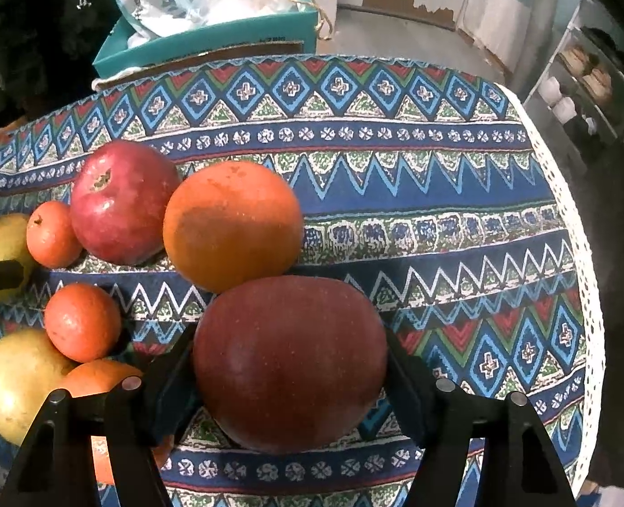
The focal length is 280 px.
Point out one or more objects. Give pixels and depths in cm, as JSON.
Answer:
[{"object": "teal box", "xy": [210, 43], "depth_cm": 29.2}, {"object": "small tangerine", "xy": [52, 234], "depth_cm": 11.2}, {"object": "dark red apple", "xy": [290, 363], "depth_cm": 7.1}, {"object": "counter", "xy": [457, 182], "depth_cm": 17.2}, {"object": "large orange", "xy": [232, 225], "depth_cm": 10.6}]

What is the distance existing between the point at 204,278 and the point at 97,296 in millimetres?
65

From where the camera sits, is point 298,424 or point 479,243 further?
point 479,243

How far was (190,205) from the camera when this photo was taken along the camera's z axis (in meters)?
0.11

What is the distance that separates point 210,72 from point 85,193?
0.14 meters

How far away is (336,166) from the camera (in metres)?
0.18

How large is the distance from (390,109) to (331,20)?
0.97m

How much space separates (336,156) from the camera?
7.00 inches

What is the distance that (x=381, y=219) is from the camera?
0.17 metres

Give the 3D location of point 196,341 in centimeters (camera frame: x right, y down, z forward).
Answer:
(-3.8, 3.0, 8.5)

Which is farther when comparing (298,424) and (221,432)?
(221,432)

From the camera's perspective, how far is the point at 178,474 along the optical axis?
101mm

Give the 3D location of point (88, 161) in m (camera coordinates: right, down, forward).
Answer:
(-0.118, -0.051, 0.107)

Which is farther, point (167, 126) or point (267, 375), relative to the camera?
point (167, 126)

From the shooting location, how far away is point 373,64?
0.19 meters

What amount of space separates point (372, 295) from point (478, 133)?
16.0 centimetres

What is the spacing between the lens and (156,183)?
0.12 meters

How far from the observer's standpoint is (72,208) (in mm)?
105
